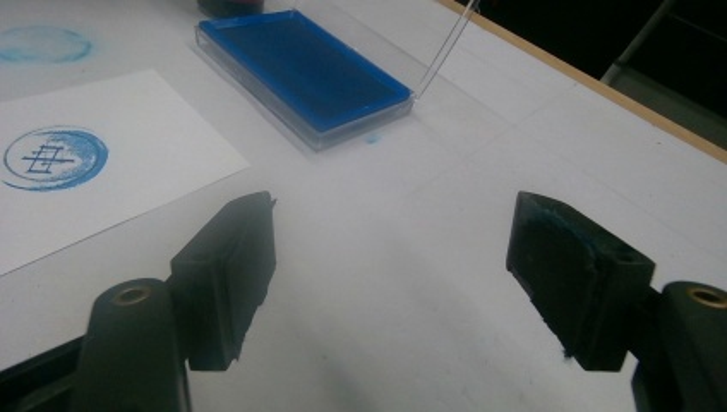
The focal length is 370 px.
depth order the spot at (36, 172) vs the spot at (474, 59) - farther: spot at (474, 59)
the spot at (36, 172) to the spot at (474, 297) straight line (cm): 21
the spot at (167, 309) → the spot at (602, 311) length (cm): 8
